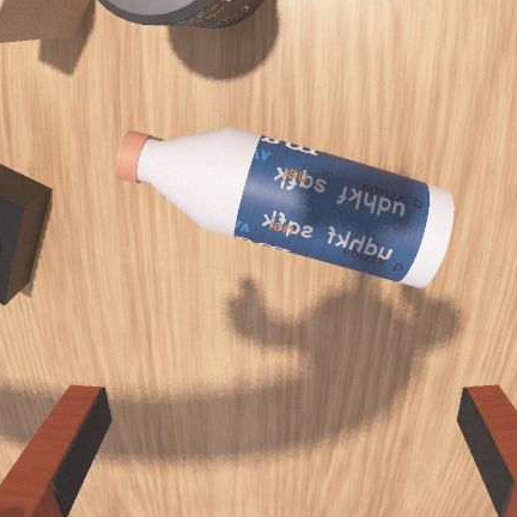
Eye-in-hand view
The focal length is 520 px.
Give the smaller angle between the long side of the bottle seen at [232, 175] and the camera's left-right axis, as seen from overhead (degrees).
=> 14
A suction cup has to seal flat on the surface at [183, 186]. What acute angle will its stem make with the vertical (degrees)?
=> 26
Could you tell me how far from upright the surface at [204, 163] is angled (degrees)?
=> 52
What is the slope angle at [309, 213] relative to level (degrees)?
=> 8
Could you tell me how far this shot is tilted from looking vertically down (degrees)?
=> 25
